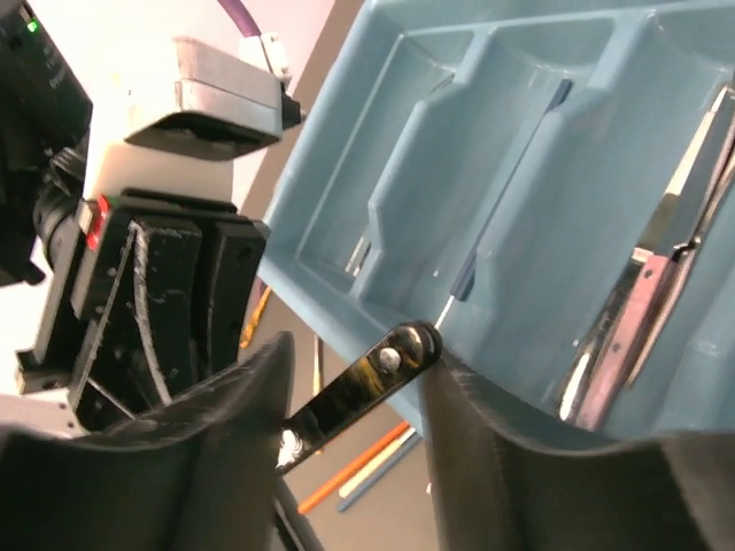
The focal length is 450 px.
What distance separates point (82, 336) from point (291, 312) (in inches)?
14.08

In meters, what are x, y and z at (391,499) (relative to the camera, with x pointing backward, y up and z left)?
(-0.362, -0.178, -0.019)

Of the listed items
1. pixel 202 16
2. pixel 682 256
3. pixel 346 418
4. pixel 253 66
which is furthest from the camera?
pixel 202 16

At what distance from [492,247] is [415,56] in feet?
0.875

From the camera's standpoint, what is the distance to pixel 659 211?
0.266 m

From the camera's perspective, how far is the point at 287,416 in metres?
0.131

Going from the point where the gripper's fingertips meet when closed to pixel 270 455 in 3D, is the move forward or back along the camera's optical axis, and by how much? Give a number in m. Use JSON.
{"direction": "back", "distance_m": 0.040}

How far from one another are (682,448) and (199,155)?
178mm

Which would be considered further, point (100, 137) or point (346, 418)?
point (100, 137)

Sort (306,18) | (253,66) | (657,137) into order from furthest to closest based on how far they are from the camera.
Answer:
(306,18) > (657,137) > (253,66)

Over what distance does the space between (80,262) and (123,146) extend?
46 mm

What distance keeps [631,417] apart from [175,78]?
0.272 m

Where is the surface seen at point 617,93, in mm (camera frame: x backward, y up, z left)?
(-265, 111, -149)

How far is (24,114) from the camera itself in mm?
183

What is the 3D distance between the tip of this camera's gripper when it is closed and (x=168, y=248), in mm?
74

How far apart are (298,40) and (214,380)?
78.6cm

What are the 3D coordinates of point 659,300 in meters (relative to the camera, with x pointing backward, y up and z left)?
(-0.251, -0.012, -0.165)

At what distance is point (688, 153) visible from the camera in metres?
0.263

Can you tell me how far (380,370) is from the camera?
0.393ft

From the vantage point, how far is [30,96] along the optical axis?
7.09 inches

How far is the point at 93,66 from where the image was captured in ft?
2.068

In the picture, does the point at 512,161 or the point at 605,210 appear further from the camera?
the point at 512,161

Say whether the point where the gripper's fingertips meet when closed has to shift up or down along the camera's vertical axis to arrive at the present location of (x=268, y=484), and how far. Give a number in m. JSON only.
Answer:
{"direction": "down", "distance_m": 0.029}

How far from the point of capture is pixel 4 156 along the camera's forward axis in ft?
0.621

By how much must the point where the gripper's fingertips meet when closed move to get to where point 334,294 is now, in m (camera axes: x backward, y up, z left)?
(-0.241, 0.007, 0.024)

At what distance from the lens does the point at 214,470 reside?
0.225 ft

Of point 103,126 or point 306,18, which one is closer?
point 103,126
